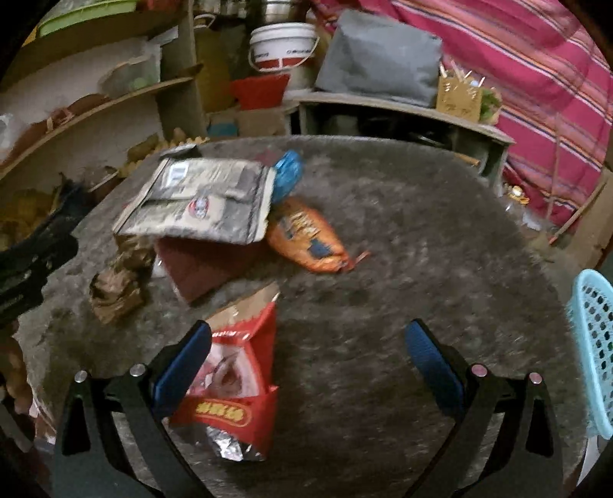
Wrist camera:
The width of the blue wrapper is 22 mm.
In this image, the depth of the orange snack bag seen at 307,239 is roughly 197 mm.
